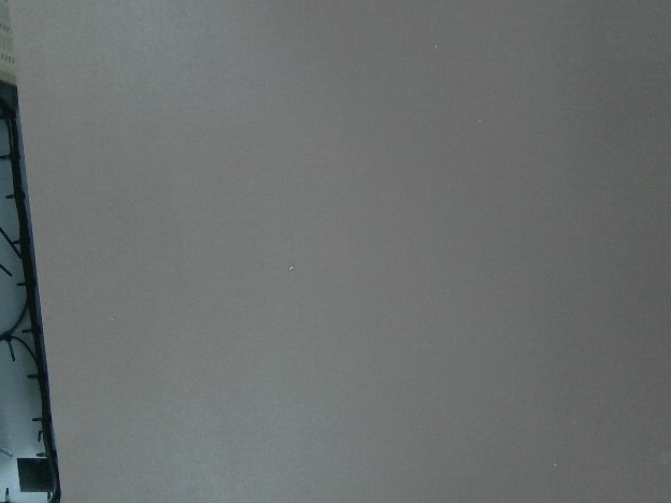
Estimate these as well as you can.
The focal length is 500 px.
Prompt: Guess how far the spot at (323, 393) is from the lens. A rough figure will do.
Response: 39 cm.

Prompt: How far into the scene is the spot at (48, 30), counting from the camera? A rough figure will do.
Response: 43 cm from the camera.

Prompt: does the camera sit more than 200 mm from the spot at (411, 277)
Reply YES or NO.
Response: YES

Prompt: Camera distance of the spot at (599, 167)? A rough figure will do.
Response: That's 35 cm.

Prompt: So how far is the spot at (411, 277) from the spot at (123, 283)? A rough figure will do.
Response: About 24 cm.

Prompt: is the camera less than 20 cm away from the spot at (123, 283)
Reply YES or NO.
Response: NO

